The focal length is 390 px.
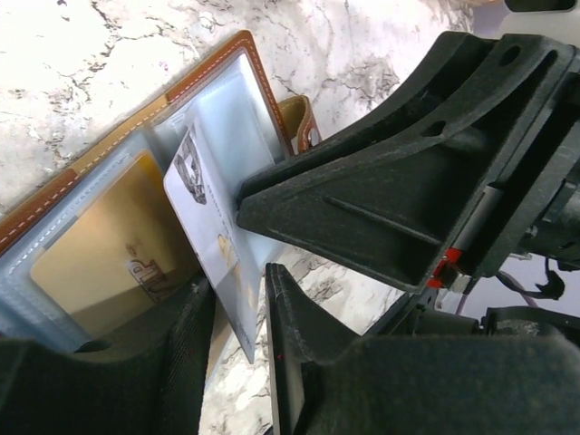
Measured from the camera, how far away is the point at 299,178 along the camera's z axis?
0.159 metres

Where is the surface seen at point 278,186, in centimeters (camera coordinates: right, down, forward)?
(-0.5, -1.2, 15.8)

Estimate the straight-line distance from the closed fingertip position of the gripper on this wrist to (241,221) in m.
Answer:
0.022

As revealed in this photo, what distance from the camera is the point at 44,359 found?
35mm

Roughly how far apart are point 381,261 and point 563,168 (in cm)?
7.3

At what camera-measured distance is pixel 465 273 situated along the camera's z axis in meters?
0.163

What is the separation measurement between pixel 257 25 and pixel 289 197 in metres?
0.089

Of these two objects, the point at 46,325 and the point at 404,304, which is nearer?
the point at 46,325

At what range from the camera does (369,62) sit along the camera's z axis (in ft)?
0.961

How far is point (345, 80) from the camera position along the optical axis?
265mm

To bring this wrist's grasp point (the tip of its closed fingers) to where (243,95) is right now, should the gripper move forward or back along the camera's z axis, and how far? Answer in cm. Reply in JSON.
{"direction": "forward", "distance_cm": 3.0}

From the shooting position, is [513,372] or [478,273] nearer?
[513,372]

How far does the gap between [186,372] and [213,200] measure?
0.239 ft

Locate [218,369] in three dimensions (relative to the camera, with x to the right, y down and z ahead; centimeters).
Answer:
(-3.4, 7.3, 18.6)

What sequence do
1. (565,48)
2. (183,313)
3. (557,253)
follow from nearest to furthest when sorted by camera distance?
(183,313) → (565,48) → (557,253)

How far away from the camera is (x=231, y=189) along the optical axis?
0.555 feet

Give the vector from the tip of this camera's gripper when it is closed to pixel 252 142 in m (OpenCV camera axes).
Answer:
(0.001, -0.055, 0.036)

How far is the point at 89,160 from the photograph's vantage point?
0.398 ft

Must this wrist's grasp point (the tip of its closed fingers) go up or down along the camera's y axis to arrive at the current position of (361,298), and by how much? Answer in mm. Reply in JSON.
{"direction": "down", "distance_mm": 45}

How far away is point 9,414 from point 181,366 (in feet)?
0.179

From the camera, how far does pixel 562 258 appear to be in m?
0.191

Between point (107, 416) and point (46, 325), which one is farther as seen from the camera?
point (46, 325)

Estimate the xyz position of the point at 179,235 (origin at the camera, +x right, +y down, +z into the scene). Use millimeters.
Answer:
(-43, 7, 150)

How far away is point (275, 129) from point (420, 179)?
7.7 cm

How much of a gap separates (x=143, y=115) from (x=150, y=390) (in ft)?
0.348

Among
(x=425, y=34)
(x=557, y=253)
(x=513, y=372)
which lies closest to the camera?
(x=513, y=372)

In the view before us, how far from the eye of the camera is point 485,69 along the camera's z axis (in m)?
0.148
